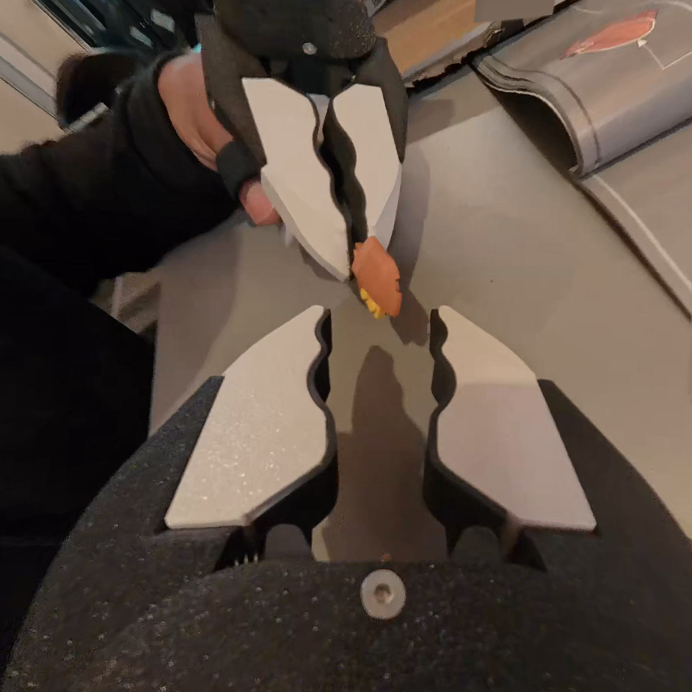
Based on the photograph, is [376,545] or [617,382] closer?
[617,382]

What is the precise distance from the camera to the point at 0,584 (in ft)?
0.654

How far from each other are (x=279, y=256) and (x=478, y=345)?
206 millimetres

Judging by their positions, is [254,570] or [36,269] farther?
[36,269]

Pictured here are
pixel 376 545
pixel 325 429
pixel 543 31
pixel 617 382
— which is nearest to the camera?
pixel 325 429

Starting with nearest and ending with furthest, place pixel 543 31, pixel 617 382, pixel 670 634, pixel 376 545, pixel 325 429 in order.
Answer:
1. pixel 670 634
2. pixel 325 429
3. pixel 617 382
4. pixel 376 545
5. pixel 543 31

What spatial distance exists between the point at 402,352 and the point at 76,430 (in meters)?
0.222

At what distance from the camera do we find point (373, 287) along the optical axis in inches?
5.69

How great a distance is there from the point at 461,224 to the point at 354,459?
0.457 feet

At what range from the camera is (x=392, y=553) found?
6.22 inches

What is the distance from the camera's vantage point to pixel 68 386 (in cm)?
28.0

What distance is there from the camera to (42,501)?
0.227 metres

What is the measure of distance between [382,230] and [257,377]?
9.5 centimetres

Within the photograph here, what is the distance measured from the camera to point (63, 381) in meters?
0.280

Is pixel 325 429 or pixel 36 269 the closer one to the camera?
pixel 325 429

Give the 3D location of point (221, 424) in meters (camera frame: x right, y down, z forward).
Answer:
(-0.026, 0.017, 0.083)

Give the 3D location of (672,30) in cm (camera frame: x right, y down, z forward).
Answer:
(13.3, -12.8, 13.4)

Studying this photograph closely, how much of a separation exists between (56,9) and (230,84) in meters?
1.787

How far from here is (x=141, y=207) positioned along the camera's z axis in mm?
328

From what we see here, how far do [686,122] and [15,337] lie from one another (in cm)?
40.3

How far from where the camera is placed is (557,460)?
0.070m

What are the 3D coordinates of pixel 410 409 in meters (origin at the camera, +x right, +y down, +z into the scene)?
(0.033, 0.030, 0.178)

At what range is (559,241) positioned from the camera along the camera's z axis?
168 mm
